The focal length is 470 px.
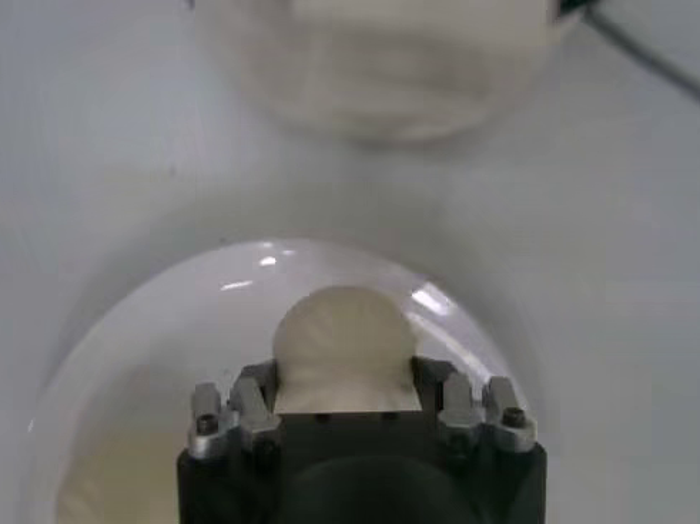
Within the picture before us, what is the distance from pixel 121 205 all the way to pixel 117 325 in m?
0.087

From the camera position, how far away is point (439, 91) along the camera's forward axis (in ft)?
0.675

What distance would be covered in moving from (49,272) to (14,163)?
0.080 metres

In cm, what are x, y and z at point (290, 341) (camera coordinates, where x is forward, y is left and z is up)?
(23.1, 3.0, -3.9)

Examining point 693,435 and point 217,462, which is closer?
point 217,462

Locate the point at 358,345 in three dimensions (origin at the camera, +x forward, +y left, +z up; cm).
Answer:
(23.3, -0.4, -4.1)

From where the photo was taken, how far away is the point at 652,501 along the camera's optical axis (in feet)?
1.071

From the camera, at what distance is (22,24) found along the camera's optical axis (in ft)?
1.072

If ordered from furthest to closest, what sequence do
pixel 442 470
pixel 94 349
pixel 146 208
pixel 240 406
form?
pixel 146 208, pixel 94 349, pixel 240 406, pixel 442 470

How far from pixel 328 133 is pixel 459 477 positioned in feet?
0.864

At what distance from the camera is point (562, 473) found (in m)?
0.322

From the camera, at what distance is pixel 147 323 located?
0.284m

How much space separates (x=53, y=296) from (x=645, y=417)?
1.364 feet

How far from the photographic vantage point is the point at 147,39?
1.103 feet

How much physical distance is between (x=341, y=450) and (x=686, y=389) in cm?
31.8

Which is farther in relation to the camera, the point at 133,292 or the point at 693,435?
the point at 693,435

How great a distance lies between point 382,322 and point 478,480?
11.1 centimetres

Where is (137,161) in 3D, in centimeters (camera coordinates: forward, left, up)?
(32.1, 14.8, 7.0)

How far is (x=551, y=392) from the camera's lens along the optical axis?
13.02 inches

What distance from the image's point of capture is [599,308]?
0.345 m

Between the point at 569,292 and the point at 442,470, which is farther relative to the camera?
the point at 569,292

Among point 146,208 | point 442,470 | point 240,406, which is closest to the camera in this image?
point 442,470

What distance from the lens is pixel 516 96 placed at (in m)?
0.366
